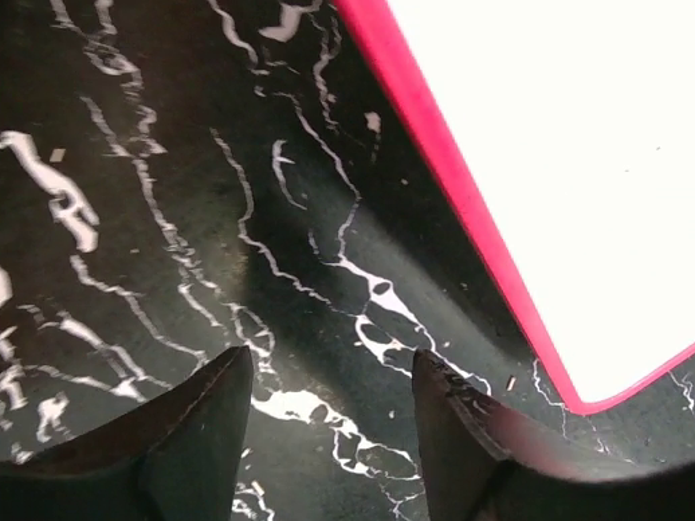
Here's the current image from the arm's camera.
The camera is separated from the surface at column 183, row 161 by 20 cm.
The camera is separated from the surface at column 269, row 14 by 19 cm.
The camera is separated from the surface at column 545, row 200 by 11 cm.
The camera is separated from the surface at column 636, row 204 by 13 cm.
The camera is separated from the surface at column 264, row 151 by 20 cm.
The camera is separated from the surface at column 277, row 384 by 22 cm.
